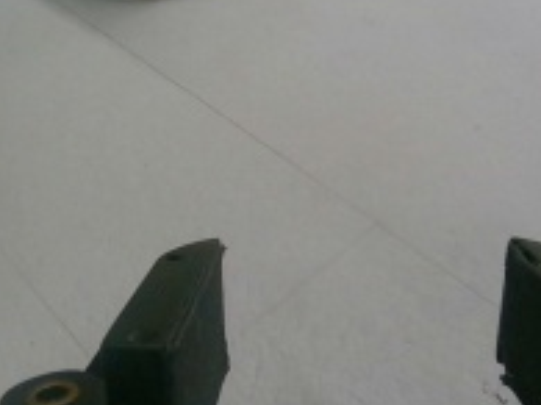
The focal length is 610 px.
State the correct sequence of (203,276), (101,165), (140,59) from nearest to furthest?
(203,276), (101,165), (140,59)

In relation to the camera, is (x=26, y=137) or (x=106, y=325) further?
(x=26, y=137)

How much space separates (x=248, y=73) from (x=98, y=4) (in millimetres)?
96

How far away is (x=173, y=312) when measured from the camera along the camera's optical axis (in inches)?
3.11

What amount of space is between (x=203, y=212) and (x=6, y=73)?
0.404 ft

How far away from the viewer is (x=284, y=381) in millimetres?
156

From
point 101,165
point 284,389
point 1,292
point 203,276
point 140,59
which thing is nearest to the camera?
point 203,276

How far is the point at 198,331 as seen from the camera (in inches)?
3.27

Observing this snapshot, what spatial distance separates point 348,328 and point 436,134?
8.9 cm

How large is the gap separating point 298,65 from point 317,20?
0.035 m

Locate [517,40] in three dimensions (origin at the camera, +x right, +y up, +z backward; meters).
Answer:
(0.106, 0.069, -0.257)

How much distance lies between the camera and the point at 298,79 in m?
0.248

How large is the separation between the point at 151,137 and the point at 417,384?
133 millimetres

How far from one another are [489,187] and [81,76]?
0.170m

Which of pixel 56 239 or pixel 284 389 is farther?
pixel 56 239

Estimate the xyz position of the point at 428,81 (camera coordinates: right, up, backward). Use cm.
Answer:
(6.3, 4.8, -24.1)

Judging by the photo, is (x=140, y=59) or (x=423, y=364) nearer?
(x=423, y=364)

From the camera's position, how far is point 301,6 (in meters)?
0.287

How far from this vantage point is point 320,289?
17.5 centimetres

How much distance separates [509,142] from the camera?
0.213 metres

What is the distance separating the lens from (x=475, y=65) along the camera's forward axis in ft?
0.809

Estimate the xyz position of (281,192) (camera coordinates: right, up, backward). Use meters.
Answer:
(0.004, 0.003, -0.204)

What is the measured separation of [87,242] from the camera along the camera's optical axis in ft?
0.643
